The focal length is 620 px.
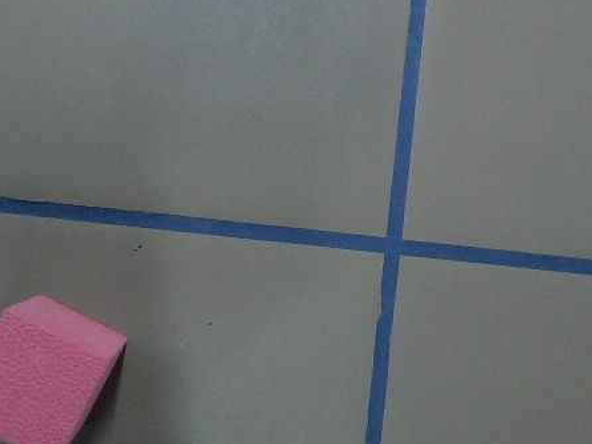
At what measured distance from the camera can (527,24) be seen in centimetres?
40.1

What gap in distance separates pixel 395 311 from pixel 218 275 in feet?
0.370

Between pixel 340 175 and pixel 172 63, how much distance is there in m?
0.125

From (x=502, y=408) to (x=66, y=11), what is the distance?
367 millimetres

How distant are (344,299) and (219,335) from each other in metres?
0.081

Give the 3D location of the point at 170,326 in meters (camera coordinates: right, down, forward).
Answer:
(-0.077, 0.064, 0.374)

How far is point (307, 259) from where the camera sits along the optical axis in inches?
15.13

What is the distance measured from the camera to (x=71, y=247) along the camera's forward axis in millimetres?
368

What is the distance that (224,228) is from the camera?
37.8cm

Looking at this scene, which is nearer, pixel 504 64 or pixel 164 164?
pixel 164 164

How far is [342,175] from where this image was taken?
38.7 centimetres

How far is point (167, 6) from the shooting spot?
375 millimetres

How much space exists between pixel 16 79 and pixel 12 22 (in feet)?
0.116

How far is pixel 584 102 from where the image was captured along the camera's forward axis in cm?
40.5

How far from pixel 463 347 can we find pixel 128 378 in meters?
0.208

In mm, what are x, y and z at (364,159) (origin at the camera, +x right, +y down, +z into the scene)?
(43, -39, 389)

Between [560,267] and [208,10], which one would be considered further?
[560,267]

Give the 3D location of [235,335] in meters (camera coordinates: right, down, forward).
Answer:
(-0.037, 0.070, 0.379)

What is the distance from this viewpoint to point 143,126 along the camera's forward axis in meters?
0.373

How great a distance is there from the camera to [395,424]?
391 millimetres
